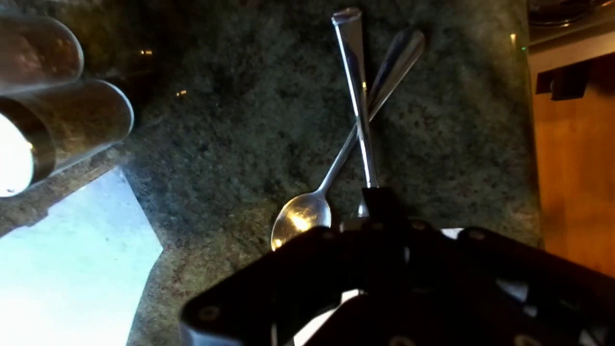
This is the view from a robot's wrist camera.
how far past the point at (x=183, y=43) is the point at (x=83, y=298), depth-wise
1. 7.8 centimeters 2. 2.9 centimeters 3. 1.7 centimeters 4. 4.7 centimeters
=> 1. 7.8 centimeters
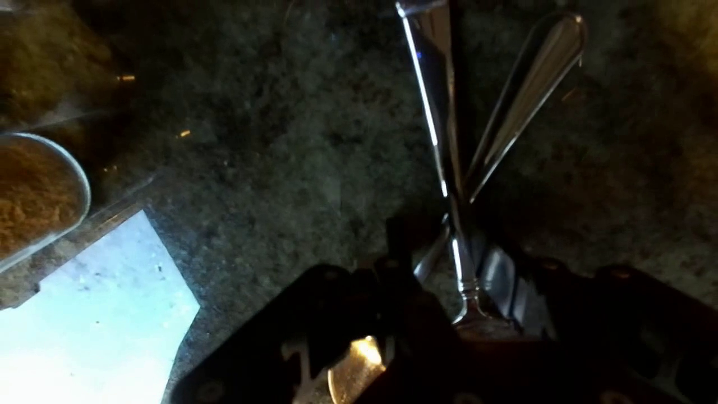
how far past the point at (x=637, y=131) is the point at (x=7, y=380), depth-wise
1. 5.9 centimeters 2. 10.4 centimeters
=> 1. 5.9 centimeters
